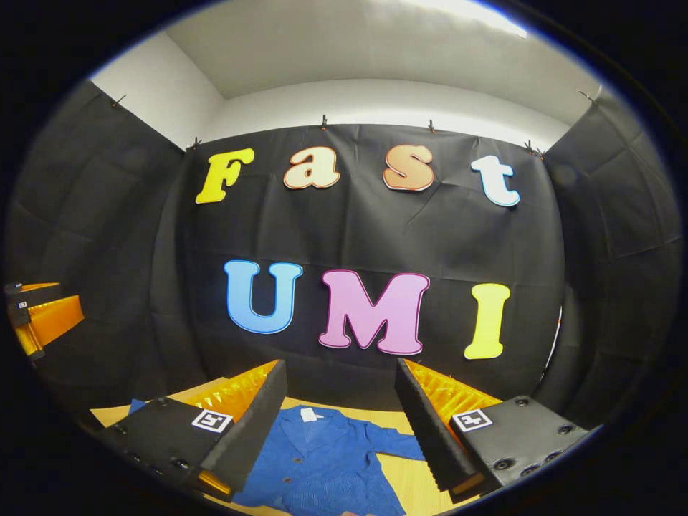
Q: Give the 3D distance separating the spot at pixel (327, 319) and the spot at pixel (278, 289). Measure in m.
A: Just about 0.212 meters.
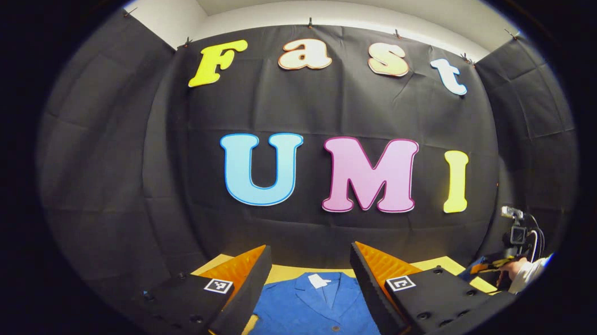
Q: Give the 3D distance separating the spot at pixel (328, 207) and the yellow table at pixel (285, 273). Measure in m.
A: Just about 0.370 meters.
